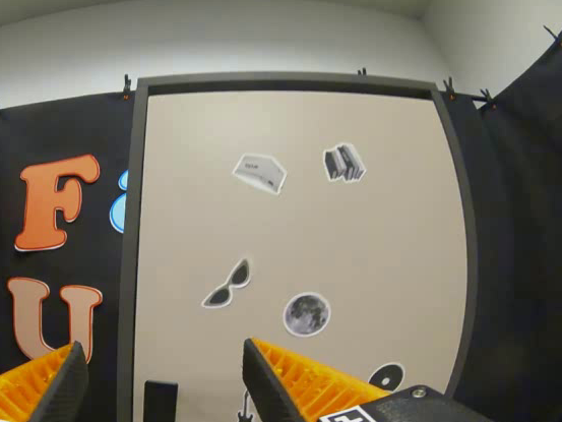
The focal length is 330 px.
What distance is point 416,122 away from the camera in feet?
1.17

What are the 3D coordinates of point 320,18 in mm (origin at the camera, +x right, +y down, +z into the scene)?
(341, -1258, 1664)

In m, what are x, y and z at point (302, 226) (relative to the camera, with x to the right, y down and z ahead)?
(0.020, 0.016, 0.308)

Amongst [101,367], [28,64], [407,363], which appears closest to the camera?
[407,363]

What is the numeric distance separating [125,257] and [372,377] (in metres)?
0.28

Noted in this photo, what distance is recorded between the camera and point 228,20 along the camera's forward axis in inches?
61.88

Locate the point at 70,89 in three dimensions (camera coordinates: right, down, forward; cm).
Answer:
(-100.1, -71.7, 131.8)

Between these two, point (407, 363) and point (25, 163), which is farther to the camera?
point (25, 163)

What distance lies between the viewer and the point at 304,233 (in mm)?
307

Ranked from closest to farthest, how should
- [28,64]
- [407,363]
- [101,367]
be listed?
[407,363]
[101,367]
[28,64]

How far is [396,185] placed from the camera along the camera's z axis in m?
0.33

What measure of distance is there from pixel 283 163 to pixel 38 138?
2.943 feet

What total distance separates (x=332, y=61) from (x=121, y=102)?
3.727ft

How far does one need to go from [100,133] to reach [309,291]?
32.93 inches

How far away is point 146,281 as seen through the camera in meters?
0.28

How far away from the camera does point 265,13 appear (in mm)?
1623

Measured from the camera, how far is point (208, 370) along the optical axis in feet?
0.87

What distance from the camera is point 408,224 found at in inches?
12.72

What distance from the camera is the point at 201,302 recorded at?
0.919 ft

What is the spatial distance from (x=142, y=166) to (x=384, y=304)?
0.28 meters

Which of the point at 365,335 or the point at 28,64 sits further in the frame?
the point at 28,64

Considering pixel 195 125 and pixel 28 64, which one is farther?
pixel 28 64

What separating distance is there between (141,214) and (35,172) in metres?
0.74
